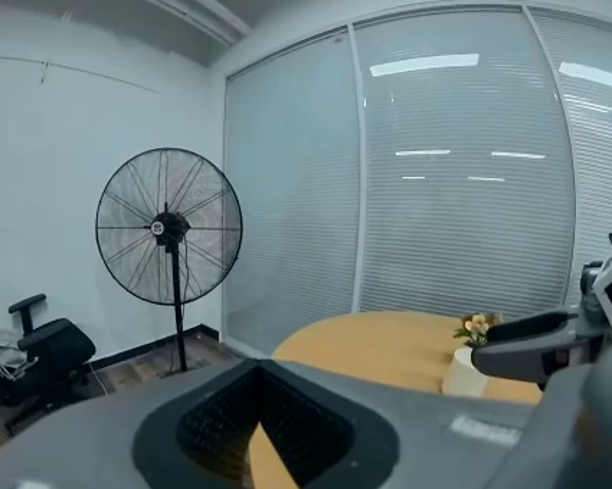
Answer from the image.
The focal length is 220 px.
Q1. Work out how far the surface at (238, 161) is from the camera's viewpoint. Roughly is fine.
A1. ~1.4 m

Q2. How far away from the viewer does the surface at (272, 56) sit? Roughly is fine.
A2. ~1.2 m

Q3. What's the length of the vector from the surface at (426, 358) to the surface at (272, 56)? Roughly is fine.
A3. ~1.8 m

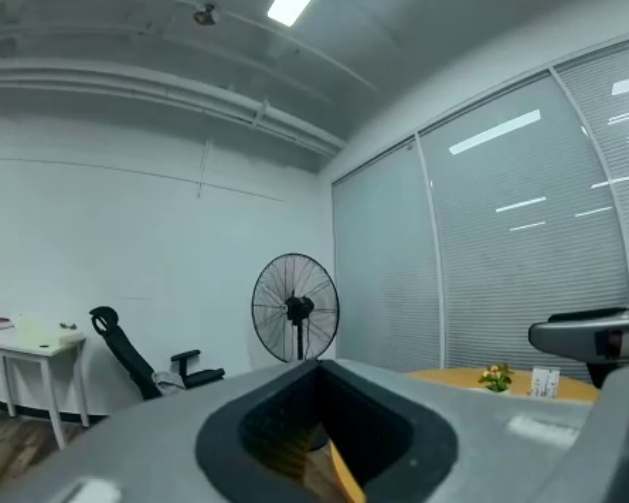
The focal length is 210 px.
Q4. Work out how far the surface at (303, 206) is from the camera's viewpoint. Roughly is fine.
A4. ~2.3 m

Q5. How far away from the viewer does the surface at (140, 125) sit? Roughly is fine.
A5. ~1.4 m

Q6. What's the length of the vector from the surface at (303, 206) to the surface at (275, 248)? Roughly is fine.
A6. ~0.6 m

